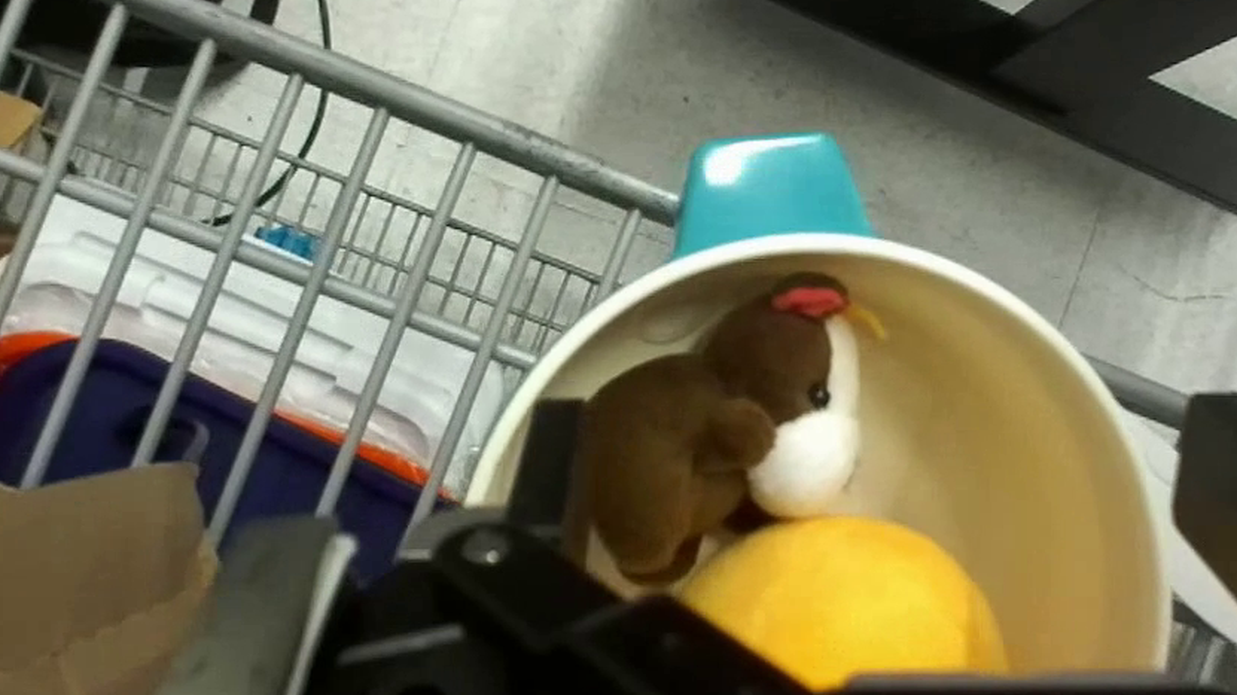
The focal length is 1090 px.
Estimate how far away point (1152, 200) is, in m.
1.004
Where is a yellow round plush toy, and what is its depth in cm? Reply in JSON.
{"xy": [835, 593], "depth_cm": 19.4}
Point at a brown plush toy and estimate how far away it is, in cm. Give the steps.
Location: (716, 424)
Opposite edges: (687, 353), (781, 515)
Apparent span = √((781 - 687)² + (515 - 353)²) = 187 px
True span ≈ 3.6 cm
Distance from the camera = focal length × true span / apparent span = 1090 × 3.6 / 187 = 21.0 cm
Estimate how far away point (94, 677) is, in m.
0.192
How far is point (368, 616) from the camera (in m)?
0.112
